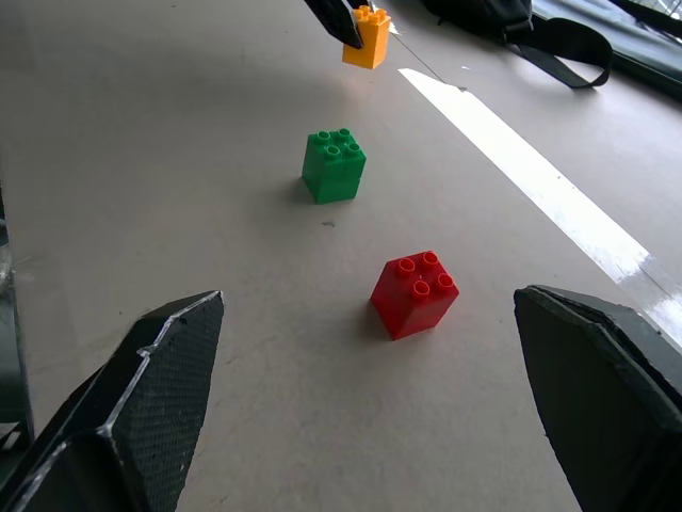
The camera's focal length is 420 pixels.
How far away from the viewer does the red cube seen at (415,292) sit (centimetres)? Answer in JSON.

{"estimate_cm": 20.1}

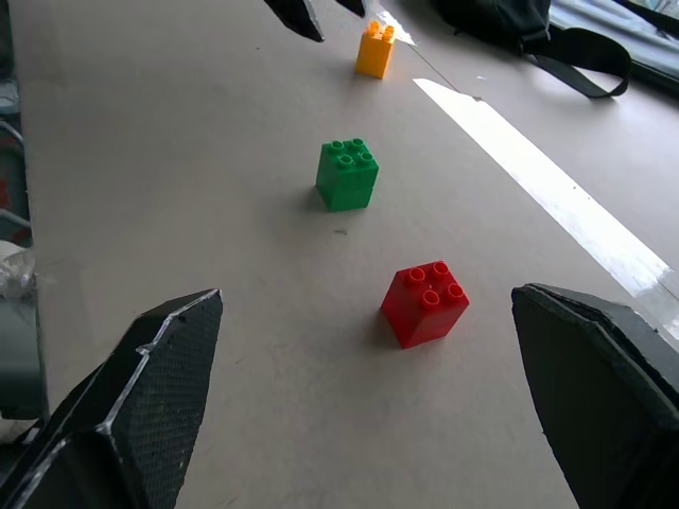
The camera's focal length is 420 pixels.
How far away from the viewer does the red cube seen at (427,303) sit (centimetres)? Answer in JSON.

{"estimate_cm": 20.0}

